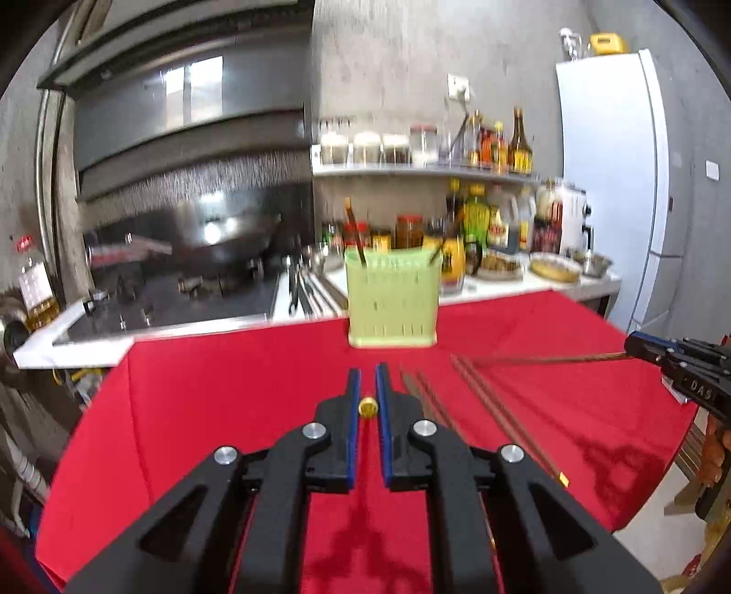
1. Work out the camera-relative left/right, up/down and forward/back move that takes the green perforated utensil holder at <394, 294> to the spot where the chopstick at <498, 411> is. Use cm.
right by 11.9, down by 14.5, back by 10.5
2. Check this for me: is the green perforated utensil holder at <394, 294> narrower than 30 centimeters?
yes
3. Direction check: does moving the red cloth at <178, 399> to the green perforated utensil holder at <394, 294> mean going left or right in the image?
right
4. On screen, is the green perforated utensil holder at <394, 294> positioned down or up compared with the red cloth at <178, 399>?
up
